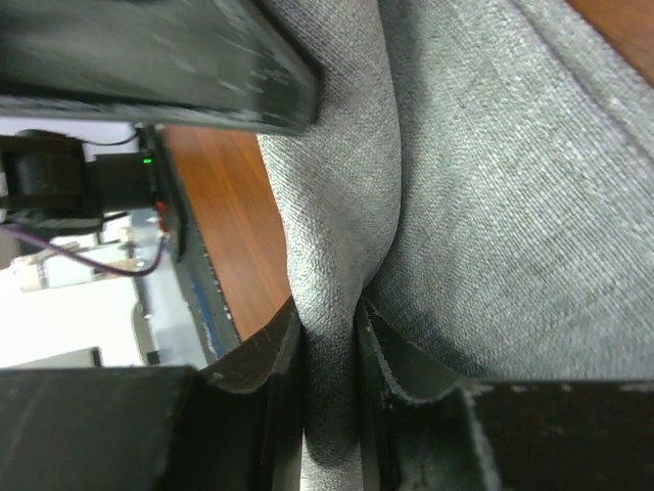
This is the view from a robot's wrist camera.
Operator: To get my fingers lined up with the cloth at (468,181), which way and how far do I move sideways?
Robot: Approximately 3.6 centimetres to the right.
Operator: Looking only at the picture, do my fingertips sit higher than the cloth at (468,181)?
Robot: No.
